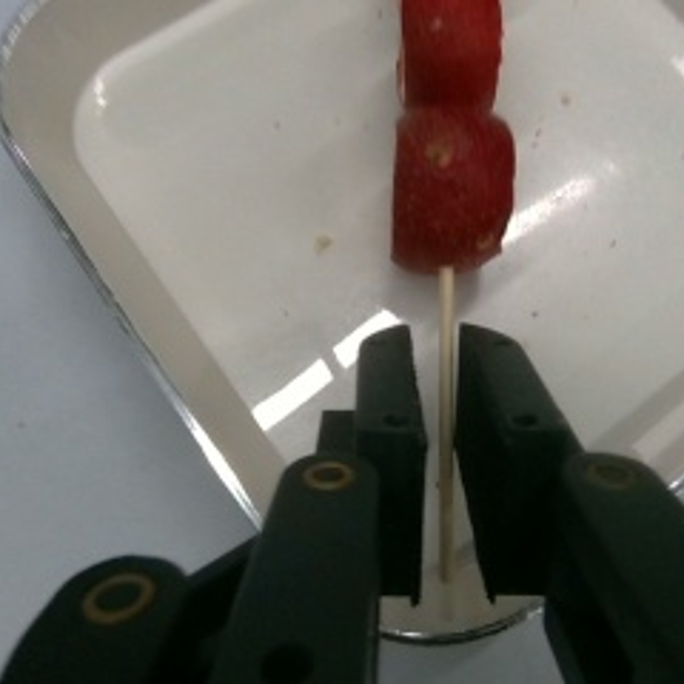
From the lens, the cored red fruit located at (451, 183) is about 9 cm away.
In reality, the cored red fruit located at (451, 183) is 2 cm wide.
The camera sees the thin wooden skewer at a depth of 10 cm.
